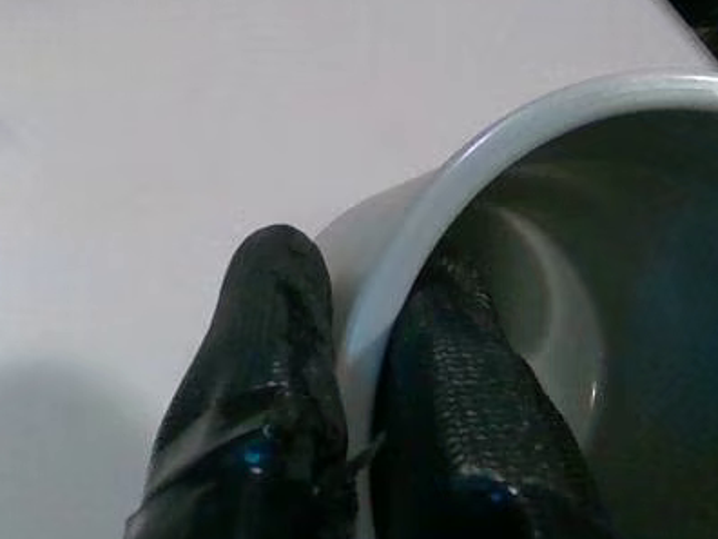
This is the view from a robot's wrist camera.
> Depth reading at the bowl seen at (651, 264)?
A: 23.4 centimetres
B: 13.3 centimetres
B
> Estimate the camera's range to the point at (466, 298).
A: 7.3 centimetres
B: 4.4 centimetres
A
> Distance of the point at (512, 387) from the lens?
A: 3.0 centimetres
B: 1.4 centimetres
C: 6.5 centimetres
C
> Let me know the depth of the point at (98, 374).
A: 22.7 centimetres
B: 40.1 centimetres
A
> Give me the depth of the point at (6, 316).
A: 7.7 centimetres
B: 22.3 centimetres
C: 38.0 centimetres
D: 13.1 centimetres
B
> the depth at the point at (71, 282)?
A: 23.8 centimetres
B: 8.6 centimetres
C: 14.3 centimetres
A
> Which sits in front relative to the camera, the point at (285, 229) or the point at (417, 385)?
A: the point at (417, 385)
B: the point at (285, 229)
A
